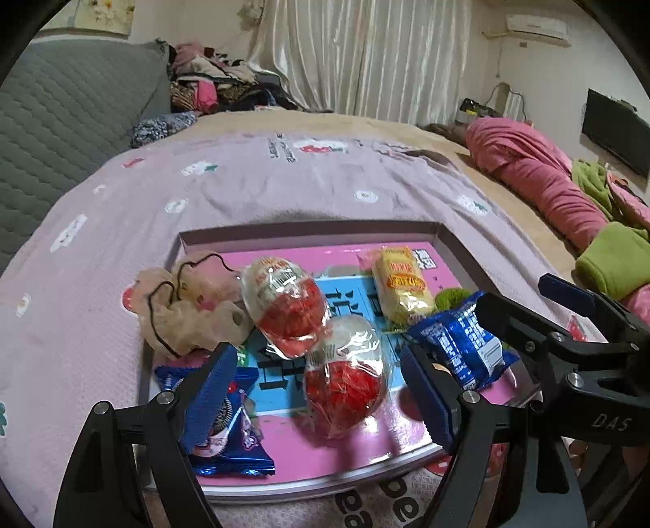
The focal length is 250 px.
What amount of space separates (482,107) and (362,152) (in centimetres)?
293.8

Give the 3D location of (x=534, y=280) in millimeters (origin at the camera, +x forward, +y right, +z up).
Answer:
(264, 307, -3)

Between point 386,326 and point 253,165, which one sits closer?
point 386,326

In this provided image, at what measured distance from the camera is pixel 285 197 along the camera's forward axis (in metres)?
0.329

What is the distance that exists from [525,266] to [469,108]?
3040 millimetres

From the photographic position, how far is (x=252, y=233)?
247 mm

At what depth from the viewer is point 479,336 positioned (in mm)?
154

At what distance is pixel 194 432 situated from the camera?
0.202 feet

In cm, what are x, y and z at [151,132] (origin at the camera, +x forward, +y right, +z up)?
(69.6, -66.8, 57.7)

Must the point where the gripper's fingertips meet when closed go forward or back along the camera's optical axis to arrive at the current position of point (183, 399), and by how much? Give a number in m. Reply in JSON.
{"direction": "back", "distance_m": 0.064}

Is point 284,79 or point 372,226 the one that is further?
point 284,79

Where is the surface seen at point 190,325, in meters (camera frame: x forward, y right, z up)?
(0.142, -0.082, -0.030)

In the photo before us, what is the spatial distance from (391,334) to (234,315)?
124mm

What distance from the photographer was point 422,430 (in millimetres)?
142

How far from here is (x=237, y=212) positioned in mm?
293

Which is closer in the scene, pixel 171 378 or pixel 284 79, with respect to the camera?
pixel 171 378

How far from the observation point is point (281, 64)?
1.597 m

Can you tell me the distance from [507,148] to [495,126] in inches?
4.01

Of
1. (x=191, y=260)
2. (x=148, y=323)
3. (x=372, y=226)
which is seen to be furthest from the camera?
(x=372, y=226)

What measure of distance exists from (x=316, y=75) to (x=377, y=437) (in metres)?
2.559

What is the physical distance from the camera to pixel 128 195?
31.9cm

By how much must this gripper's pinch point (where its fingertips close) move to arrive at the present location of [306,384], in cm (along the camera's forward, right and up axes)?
(0.5, -0.8, -2.6)

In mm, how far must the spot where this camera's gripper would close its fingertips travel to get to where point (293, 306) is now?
34

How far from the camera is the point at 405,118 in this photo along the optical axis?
221.8cm

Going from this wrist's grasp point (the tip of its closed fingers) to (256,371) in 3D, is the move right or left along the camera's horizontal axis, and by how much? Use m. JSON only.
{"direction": "left", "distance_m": 0.042}

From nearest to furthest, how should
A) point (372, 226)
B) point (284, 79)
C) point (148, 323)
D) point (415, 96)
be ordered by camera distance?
point (148, 323), point (372, 226), point (284, 79), point (415, 96)

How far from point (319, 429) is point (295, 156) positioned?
0.481m
